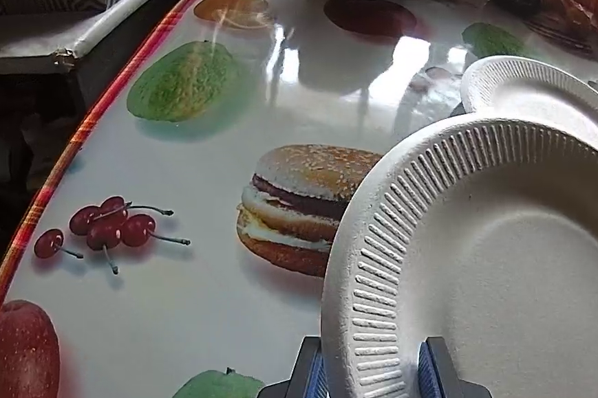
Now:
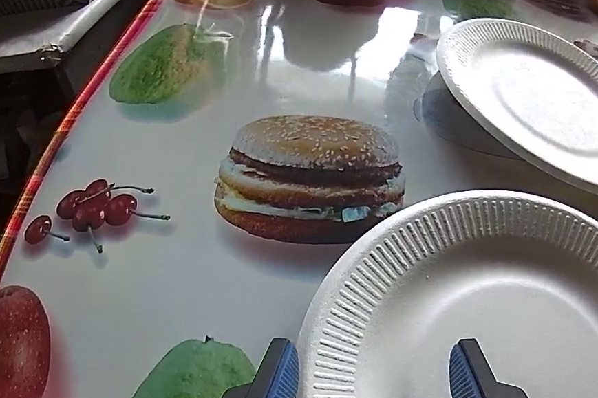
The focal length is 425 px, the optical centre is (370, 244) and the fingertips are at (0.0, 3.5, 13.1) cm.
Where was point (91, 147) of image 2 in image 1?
[106, 161]
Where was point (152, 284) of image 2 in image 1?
[171, 311]
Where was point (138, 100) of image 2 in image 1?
[158, 117]
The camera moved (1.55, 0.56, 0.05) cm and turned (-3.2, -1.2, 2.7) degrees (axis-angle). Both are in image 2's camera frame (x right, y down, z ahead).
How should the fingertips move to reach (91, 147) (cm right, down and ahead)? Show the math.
Same point in image 1: (106, 161)
Lens distortion: too large to triangulate
Estimated depth ≈ 20.2 cm
Right of the camera ≈ -16.1 cm
Down from the camera ≈ -5.6 cm
Offset = (right, down, depth) - fingertips = (-16.1, -5.6, 20.2) - (0.0, 3.5, 13.1) = (-16.1, -9.1, 7.1) cm
If I closed now, would that point be between the fingertips? no
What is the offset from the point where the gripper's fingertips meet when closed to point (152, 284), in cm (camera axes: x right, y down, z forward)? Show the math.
Same point in image 1: (171, 311)
Lens distortion: too large to triangulate
Estimated depth ≈ 17.0 cm
Right of the camera ≈ -9.7 cm
Down from the camera ≈ 1.8 cm
Offset = (right, down, depth) - fingertips = (-9.7, 1.8, 17.0) - (0.0, 3.5, 13.1) = (-9.7, -1.7, 3.9) cm
If I closed now, would that point be between the fingertips? no
